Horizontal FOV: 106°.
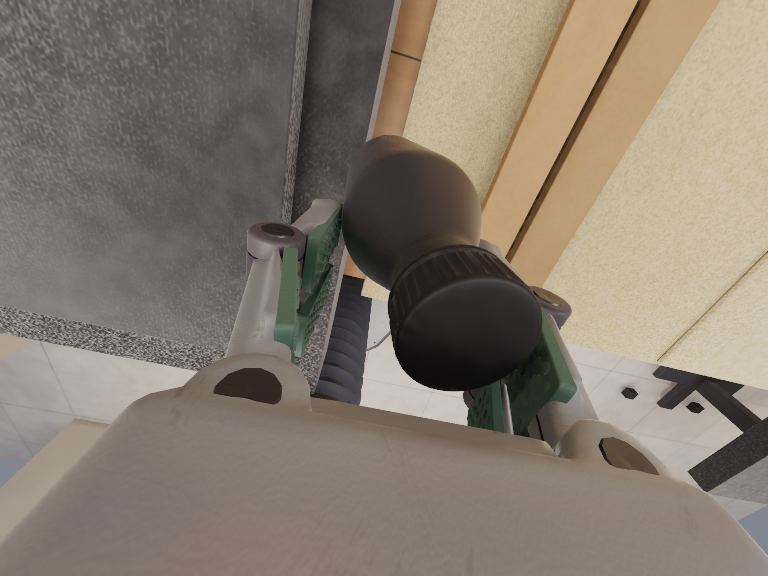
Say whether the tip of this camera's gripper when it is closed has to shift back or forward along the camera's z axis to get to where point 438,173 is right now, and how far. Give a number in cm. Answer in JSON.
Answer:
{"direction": "back", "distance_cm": 2.9}

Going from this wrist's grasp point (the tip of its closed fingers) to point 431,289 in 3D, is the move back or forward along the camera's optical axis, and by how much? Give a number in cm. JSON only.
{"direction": "back", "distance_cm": 7.4}

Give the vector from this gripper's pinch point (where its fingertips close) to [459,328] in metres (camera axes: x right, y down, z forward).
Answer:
(0.010, 0.009, -0.070)

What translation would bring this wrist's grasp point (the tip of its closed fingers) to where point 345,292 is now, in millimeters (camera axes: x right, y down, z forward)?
(-116, 14, 710)

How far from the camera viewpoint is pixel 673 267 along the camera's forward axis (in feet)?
1.62

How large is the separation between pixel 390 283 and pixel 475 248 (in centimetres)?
3.3

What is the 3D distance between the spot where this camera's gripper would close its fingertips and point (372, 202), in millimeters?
41

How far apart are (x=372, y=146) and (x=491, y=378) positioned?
136 millimetres

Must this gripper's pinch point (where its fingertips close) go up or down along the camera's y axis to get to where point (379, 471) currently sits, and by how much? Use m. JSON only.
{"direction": "down", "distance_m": 0.021}

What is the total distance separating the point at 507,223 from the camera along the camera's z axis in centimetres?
40.1

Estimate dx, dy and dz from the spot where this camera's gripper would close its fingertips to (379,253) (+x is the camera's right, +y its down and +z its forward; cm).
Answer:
(-0.6, -1.0, -3.6)

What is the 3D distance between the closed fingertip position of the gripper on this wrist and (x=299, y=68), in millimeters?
252

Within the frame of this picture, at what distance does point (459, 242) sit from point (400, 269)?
0.02 m

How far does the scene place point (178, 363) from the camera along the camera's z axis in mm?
486

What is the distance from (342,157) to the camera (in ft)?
1.05

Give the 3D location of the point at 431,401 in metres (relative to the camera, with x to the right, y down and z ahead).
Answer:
(0.295, 0.705, 1.801)

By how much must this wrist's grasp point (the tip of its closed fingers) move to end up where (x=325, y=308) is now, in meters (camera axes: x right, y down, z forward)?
(-0.090, 0.031, 0.293)

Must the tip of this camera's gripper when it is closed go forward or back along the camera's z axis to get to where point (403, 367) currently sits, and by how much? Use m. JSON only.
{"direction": "back", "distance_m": 0.066}

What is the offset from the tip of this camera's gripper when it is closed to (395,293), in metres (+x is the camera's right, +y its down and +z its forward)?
(-0.002, 0.003, -0.063)

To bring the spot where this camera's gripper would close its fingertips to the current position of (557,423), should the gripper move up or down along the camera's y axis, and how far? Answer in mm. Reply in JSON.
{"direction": "down", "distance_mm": 27}
